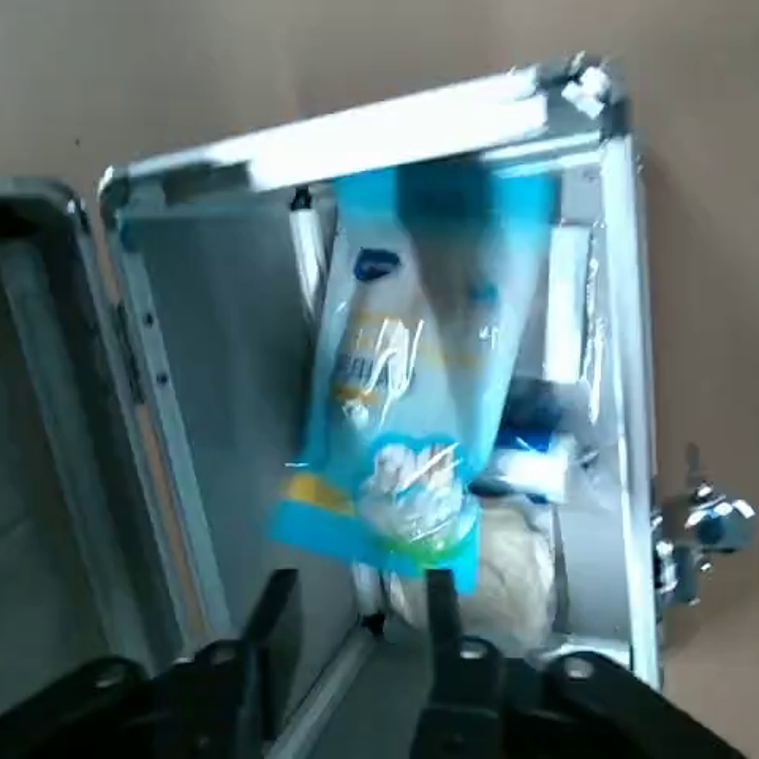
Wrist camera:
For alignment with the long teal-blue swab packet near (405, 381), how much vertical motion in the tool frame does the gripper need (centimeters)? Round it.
Up 4cm
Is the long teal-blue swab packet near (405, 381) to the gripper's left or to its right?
Right
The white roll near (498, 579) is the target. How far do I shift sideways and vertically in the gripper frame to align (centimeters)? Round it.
Right 6cm, down 5cm
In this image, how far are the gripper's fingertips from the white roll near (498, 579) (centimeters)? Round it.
15cm
